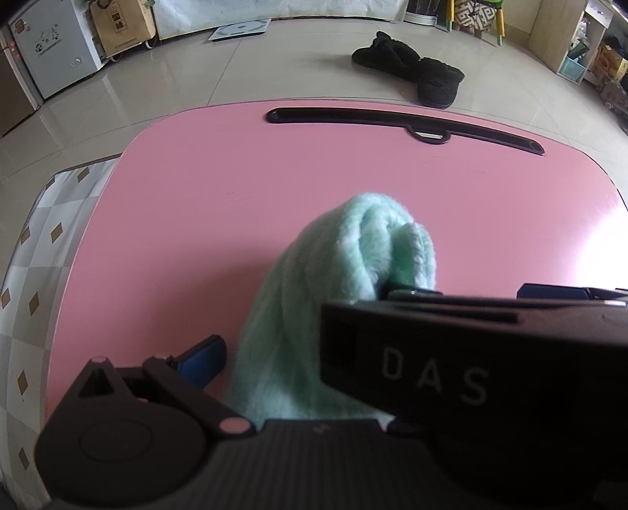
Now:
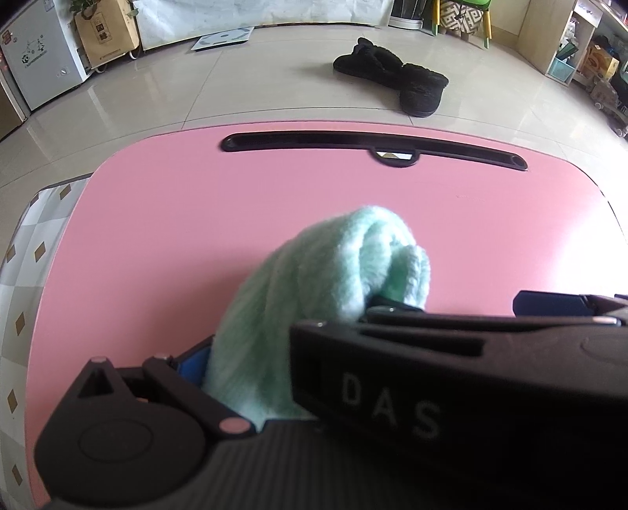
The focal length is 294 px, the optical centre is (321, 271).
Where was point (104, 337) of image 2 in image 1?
[144, 294]
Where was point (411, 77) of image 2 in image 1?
[429, 71]
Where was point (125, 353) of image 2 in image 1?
[168, 309]
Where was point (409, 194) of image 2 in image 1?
[442, 168]
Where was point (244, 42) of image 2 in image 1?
[262, 34]
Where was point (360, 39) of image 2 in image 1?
[378, 33]
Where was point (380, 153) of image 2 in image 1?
[415, 132]
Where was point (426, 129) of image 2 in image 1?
[453, 114]
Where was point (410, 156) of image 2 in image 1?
[441, 136]
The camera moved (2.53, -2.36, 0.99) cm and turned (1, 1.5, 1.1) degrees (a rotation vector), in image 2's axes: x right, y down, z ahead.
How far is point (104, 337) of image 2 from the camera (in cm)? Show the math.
In image 1: (144, 294)
Lens distortion: too large to triangulate
Depth by eye ≈ 15.2 cm
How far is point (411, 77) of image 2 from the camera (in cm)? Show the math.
In image 1: (429, 71)
Lens distortion: too large to triangulate
Depth by eye ≈ 64.7 cm
